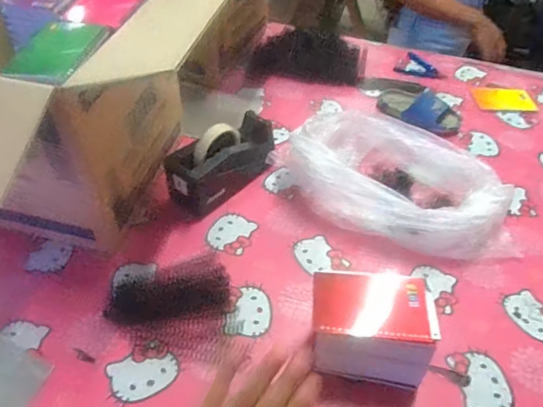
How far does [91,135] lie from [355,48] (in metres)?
0.82

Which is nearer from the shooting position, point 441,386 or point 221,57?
point 441,386

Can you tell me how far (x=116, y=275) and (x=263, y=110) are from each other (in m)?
0.49

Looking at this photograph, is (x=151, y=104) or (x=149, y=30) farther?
(x=151, y=104)

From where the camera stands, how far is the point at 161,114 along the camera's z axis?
0.77 metres

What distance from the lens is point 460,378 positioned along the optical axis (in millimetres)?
587

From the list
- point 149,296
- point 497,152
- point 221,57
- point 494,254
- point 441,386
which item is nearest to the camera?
point 441,386

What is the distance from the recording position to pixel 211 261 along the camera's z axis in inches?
27.53

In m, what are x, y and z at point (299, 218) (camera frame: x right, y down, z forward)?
(0.047, 0.025, 0.775)

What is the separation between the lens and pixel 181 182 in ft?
2.39

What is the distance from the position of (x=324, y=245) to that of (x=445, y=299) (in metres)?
0.20

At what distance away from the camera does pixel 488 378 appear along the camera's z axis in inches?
23.13

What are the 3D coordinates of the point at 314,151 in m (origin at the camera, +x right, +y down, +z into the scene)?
(0.068, -0.083, 0.720)

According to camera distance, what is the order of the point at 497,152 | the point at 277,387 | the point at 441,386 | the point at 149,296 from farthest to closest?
the point at 497,152 → the point at 149,296 → the point at 441,386 → the point at 277,387

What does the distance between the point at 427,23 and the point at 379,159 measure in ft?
2.62

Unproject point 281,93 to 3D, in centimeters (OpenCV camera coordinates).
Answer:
(2.3, -25.5, 105.4)

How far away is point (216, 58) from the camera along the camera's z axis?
3.312ft

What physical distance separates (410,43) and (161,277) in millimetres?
1194

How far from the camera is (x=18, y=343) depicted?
0.59 m

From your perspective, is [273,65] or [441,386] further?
[273,65]

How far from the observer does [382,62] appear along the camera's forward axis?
1150 mm

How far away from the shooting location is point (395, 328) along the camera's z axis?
1.660 feet

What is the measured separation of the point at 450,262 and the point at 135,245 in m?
0.49
